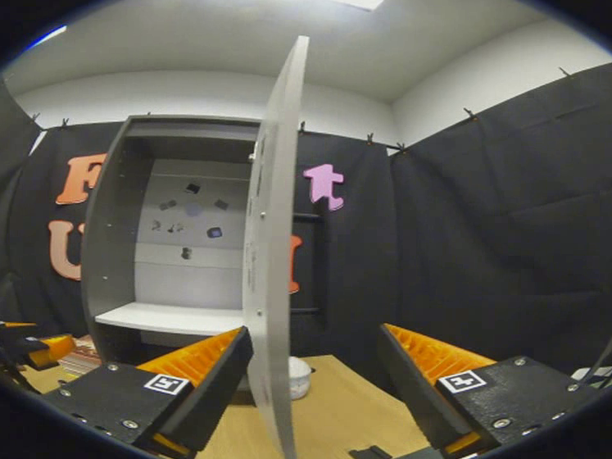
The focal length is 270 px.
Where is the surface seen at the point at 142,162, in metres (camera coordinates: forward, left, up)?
(0.677, 0.513, 0.235)

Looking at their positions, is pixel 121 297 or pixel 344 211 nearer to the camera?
pixel 121 297

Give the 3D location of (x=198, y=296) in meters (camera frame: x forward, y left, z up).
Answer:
(0.755, 0.340, -0.239)

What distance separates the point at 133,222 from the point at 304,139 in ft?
2.608

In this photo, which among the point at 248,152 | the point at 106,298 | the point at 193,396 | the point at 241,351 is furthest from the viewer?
the point at 248,152

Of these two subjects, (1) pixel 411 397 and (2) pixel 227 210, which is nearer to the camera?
(1) pixel 411 397

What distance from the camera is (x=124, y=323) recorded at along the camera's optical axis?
46.3 cm

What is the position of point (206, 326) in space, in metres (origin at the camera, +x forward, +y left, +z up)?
(0.548, 0.235, -0.259)

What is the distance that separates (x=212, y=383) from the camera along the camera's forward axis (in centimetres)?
8.3

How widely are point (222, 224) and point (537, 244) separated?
1.024 metres

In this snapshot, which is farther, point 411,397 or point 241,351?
point 241,351

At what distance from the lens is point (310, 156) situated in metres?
1.090

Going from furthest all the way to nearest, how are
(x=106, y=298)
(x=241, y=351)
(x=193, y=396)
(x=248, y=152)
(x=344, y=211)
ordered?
(x=344, y=211) → (x=248, y=152) → (x=106, y=298) → (x=241, y=351) → (x=193, y=396)

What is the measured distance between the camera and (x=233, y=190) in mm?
849

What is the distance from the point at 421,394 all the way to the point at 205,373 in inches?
3.53

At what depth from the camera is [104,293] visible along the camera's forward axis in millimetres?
489

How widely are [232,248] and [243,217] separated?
12.2 cm

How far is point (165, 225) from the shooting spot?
76.3 cm

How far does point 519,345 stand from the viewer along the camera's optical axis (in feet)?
1.799

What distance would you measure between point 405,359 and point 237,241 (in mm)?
768

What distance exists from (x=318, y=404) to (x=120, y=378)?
0.759 meters

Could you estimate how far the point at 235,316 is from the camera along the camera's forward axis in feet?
2.220

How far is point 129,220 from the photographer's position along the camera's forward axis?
0.647 meters
